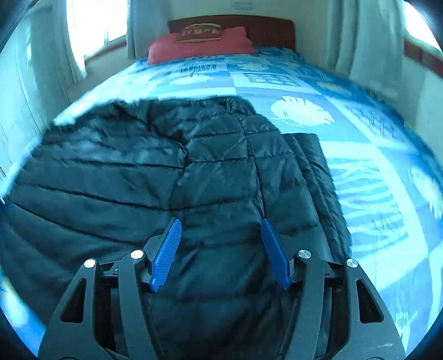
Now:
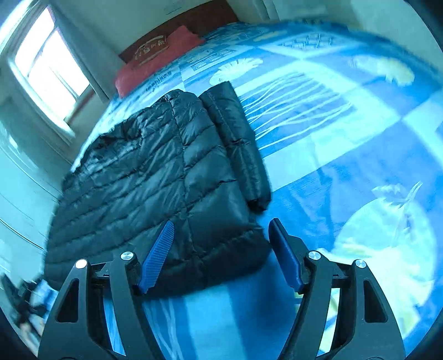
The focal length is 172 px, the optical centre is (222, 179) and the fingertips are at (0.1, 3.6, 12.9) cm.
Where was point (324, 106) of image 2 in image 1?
[391, 223]
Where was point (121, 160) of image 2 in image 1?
[141, 172]
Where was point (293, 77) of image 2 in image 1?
[370, 168]
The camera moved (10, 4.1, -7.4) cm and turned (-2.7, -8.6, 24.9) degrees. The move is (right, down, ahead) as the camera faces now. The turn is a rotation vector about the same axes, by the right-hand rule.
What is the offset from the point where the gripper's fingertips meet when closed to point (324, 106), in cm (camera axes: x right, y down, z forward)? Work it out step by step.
Same point in image 1: (391, 223)
Lens distortion: too large to triangulate
Depth ≈ 16.4 cm
Right of the camera ≈ 12.2 cm
Down from the camera ≈ -8.7 cm
Offset = (right, down, depth) − fingertips = (12.2, -8.7, 16.4) − (0.1, 3.6, 12.9) = (12.1, -12.3, 3.5) cm
Between the fingers? no
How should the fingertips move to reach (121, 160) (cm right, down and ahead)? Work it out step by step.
Same point in image 1: (141, 172)
Lens distortion: too large to triangulate
Depth ≈ 21.7 cm
Right of the camera ≈ -14.5 cm
Down from the camera ≈ -2.7 cm
Offset = (right, down, depth) − fingertips = (-14.5, -2.7, 21.7) − (0.1, 3.6, 12.9) = (-14.6, -6.3, 8.8) cm
Between the fingers? no
